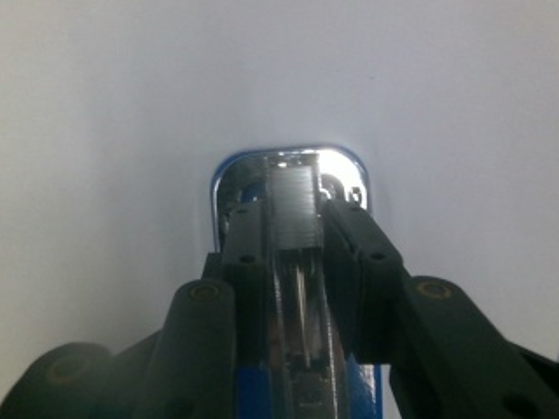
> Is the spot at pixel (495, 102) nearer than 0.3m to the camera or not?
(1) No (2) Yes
2
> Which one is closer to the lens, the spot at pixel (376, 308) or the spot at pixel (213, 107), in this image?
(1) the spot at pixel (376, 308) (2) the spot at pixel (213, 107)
1
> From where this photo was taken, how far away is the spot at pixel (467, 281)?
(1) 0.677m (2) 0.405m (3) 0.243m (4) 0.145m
4
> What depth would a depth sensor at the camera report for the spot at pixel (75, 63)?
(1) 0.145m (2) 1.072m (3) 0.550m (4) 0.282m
1
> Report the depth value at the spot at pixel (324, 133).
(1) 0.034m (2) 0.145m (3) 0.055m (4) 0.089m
2
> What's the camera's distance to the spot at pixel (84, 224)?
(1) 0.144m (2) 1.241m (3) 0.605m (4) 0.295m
1
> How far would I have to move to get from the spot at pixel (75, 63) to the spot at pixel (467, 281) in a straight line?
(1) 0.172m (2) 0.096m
1
